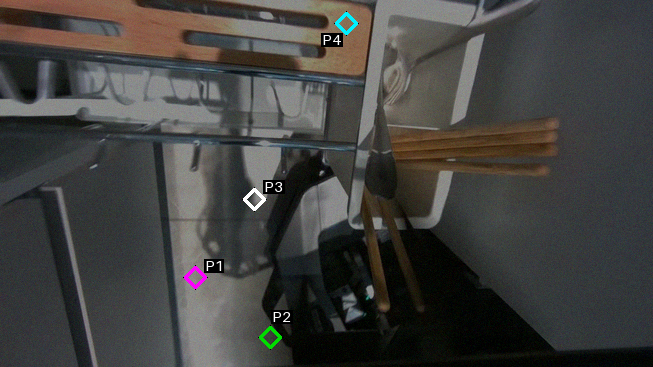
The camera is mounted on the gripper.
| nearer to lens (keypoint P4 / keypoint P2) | Keypoint P4. |
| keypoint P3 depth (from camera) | 89.1 cm. |
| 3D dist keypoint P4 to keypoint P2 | 102.9 cm. |
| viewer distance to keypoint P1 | 94.0 cm. |
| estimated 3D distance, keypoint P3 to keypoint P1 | 29.3 cm. |
